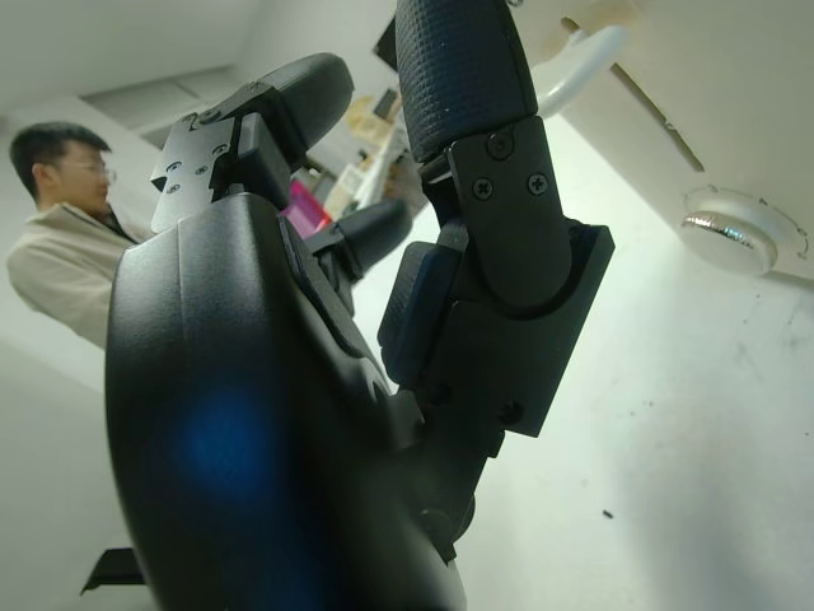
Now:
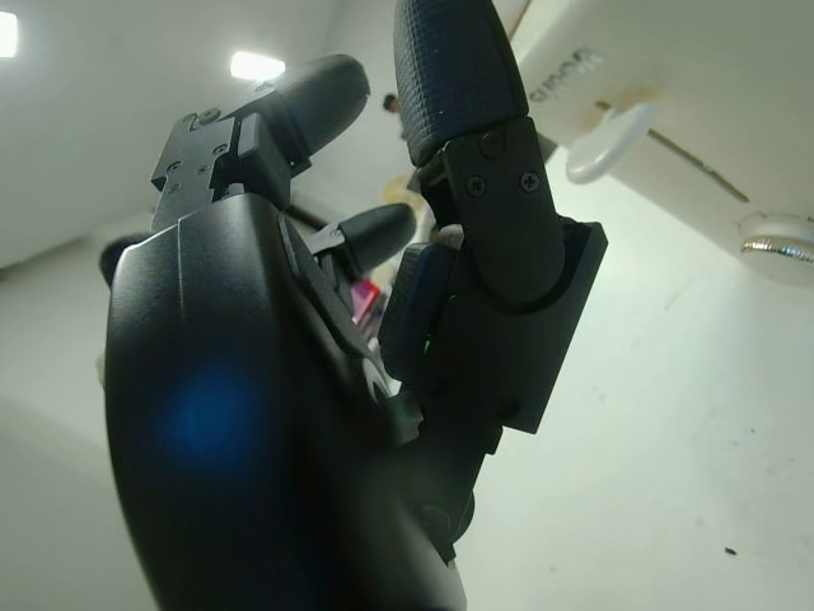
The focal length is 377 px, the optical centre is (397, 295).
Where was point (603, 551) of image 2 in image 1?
[495, 496]
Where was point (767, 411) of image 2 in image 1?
[669, 388]
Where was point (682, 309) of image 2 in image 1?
[612, 276]
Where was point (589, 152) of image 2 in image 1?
[545, 81]
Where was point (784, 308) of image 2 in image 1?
[708, 289]
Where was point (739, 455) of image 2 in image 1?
[634, 425]
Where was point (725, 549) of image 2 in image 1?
[603, 511]
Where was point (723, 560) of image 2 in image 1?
[600, 522]
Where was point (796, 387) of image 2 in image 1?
[702, 369]
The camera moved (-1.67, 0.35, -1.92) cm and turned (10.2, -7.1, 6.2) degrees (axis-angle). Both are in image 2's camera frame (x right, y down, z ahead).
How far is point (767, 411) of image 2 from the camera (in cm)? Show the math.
Same point in image 1: (669, 388)
Lens distortion: too large to triangulate
Depth: about 15.8 cm
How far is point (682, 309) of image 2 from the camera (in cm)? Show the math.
Same point in image 1: (612, 276)
Lens distortion: small
Without the rotation = (612, 276) rotated by (-10.2, 7.1, -6.2) degrees = (679, 317)
Shift in y = 317 - 309 = 8 px, too small to triangulate
Depth: about 22.4 cm
